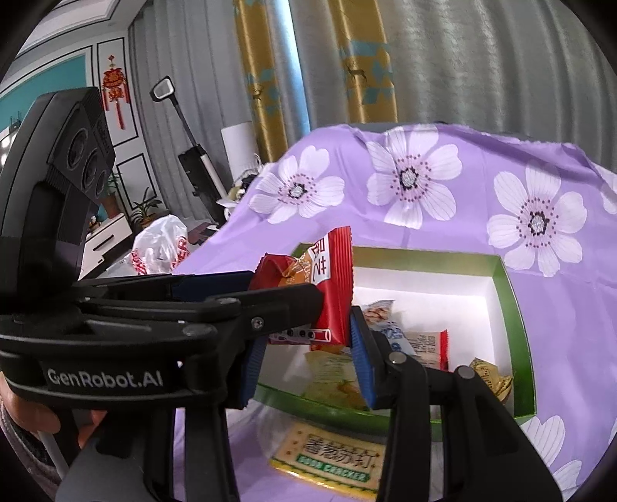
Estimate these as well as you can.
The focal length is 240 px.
Check whether the distance from the camera to point (328, 361) is below 40 cm. Write 1 for yes and 0 for no.
Answer:
1
From where this photo was taken, how far away is point (377, 242)?
Answer:
Approx. 41.5 cm
farther from camera: point (435, 92) or point (206, 378)?
Answer:
Point (435, 92)
Please report the distance between the lens and point (440, 97).
Answer:
Approx. 62.6 cm
how far is it point (440, 97) to point (328, 361)
Answer:
Approx. 90.9 cm
So how far away from us is point (267, 116) in this picture?
Answer:
Approx. 103.0 cm
